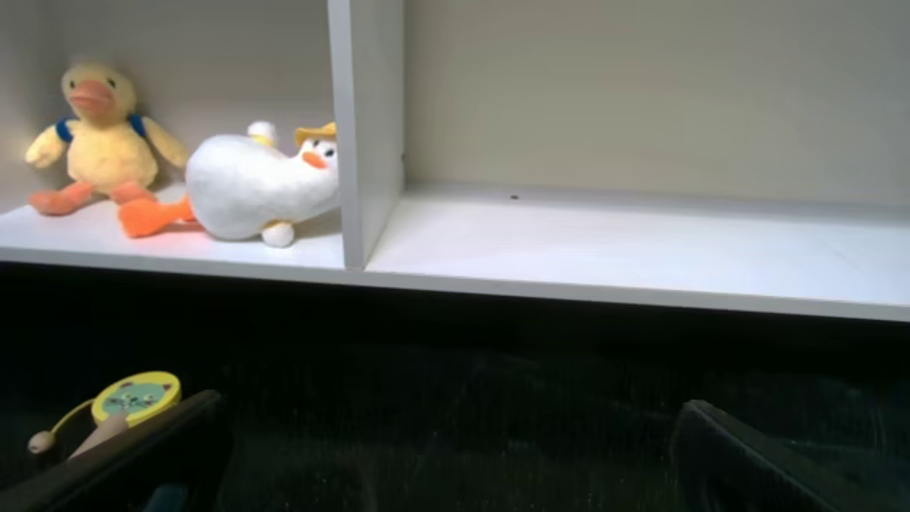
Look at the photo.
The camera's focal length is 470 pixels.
1. Measure the sideways offset of the plush duck located at (258, 189) from the jaws. Answer in centimetres.
left: 13.5
2. Determine if the end effector, advanced 11cm along its pointing direction, would still be short of the plush duck located at (258, 189). Yes or no?
yes
